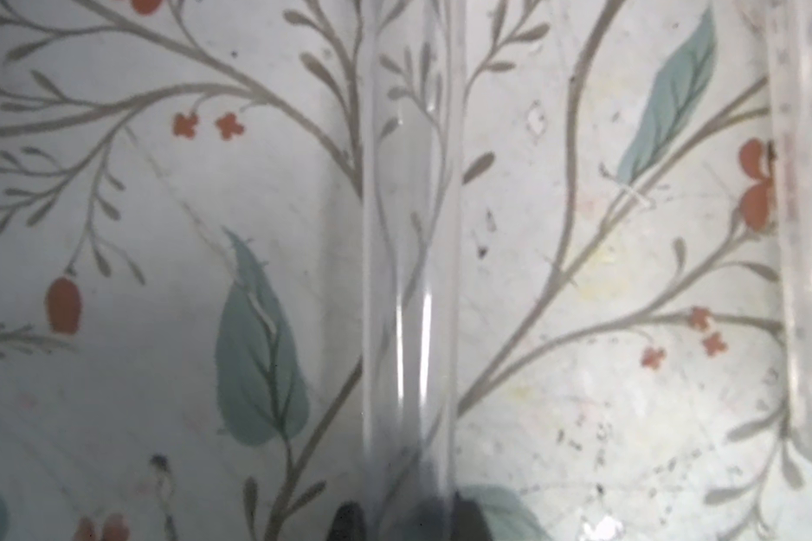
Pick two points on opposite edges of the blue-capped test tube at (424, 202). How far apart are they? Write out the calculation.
True size ≈ 1.5 cm
Edge pixels: (365, 202), (458, 203)
Size in pixels = √((458 - 365)² + (203 - 202)²) = 93 px
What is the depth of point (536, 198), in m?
0.096
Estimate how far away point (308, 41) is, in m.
0.092
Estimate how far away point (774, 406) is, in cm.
10.1
